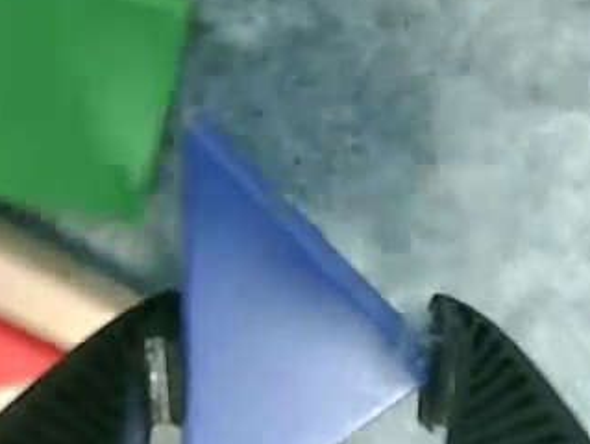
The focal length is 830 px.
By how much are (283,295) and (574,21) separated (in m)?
0.06

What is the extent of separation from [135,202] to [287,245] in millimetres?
24

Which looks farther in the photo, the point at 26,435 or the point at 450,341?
the point at 450,341

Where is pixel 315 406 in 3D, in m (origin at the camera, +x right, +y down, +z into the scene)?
(0.003, 0.025, 0.116)

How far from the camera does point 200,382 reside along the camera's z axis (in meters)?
0.12

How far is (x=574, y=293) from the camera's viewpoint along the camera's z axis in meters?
0.14

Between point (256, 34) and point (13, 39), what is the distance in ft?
0.11

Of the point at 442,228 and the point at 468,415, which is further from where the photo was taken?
the point at 442,228

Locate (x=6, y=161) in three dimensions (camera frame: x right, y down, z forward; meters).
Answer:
(-0.041, -0.008, 0.117)

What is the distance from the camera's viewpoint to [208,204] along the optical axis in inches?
4.50

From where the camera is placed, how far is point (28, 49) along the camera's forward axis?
110 millimetres

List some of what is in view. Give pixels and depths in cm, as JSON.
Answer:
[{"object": "dark blue triangle", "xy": [263, 276], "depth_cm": 11.4}]

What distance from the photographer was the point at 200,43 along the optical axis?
0.391ft

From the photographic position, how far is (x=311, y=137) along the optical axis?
12.6 cm

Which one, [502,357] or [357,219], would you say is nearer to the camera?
[502,357]

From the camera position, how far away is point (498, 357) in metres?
0.11

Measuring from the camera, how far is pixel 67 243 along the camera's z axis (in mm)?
133
